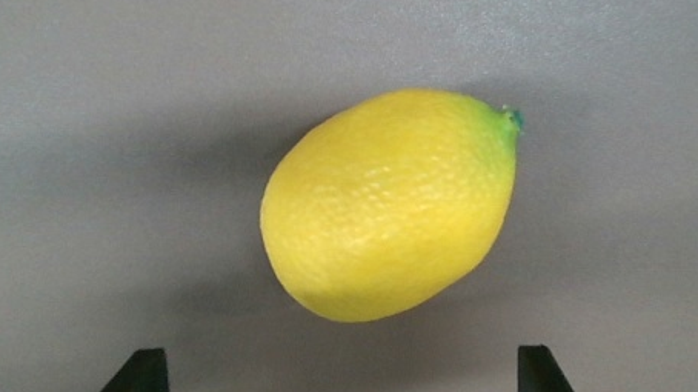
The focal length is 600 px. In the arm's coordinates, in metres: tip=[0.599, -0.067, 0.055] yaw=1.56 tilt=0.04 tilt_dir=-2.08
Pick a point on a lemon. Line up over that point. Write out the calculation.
Lemon: at (385, 206)
Spot straight below the gripper: (357, 287)
Offset right in the picture ≈ 0.012 m
Offset up in the picture ≈ 0.042 m
Picture right, in the arm's axes = (cos(yaw), sin(yaw)) = (cos(1.56), sin(1.56)) = (0.011, 1.000)
Picture up, in the arm's axes = (-sin(yaw), cos(yaw)) = (-1.000, 0.011)
Move = offset right · picture right + offset up · picture up = 0.012 · (0.011, 1.000) + 0.042 · (-1.000, 0.011) = (-0.042, 0.012) m
New position = tip + move = (0.599, -0.067) + (-0.042, 0.012) = (0.557, -0.055) m
Distance to move = √((-0.042)² + 0.012²) = 0.044 m
Lined up already (within 0.02 m)? 0.044 ≥ 0.02, so no
